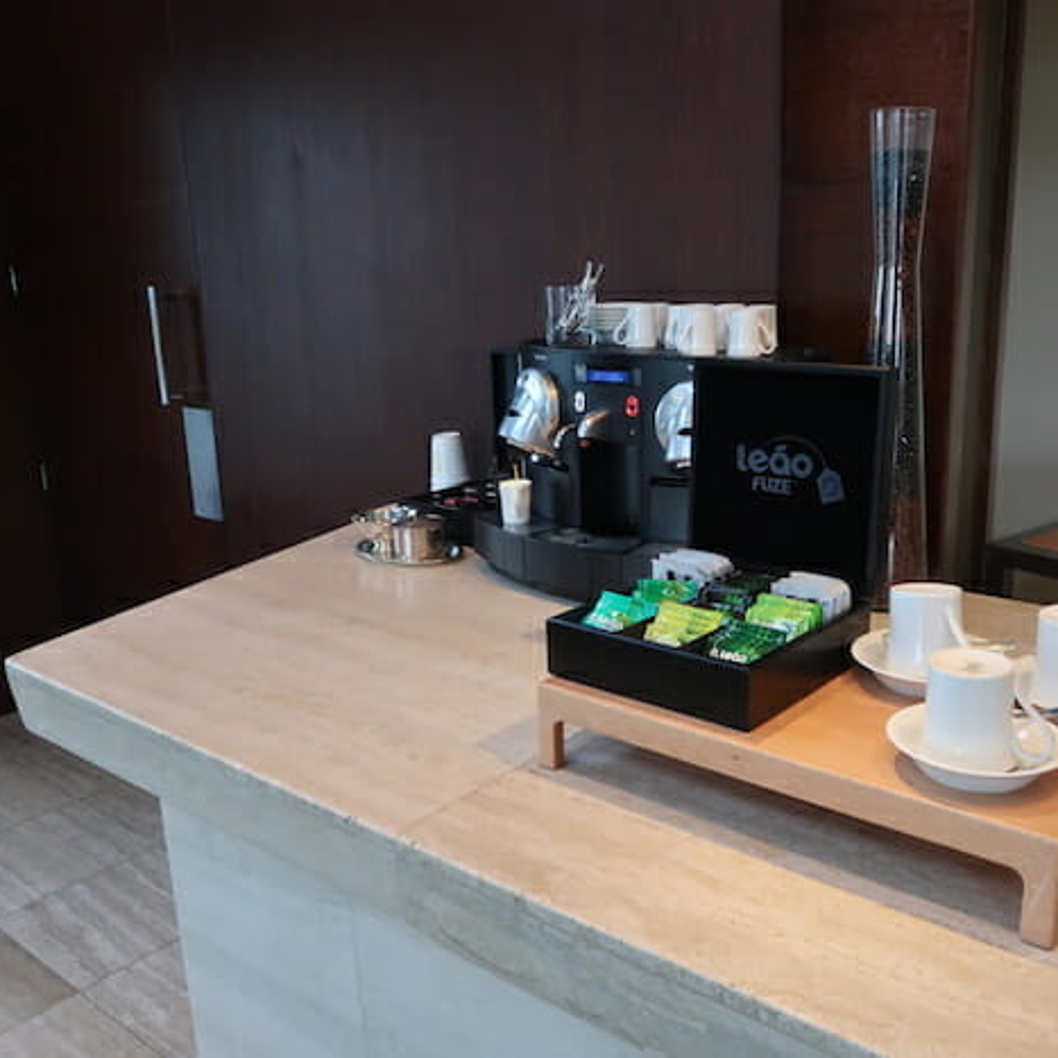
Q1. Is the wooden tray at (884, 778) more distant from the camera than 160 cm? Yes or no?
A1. no

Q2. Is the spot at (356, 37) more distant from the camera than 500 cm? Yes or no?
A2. no

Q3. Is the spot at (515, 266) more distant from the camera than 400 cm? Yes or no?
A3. no

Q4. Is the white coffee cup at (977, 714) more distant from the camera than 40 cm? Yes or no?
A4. yes

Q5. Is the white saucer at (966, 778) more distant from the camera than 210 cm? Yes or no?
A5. no

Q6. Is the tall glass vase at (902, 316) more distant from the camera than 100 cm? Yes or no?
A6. yes

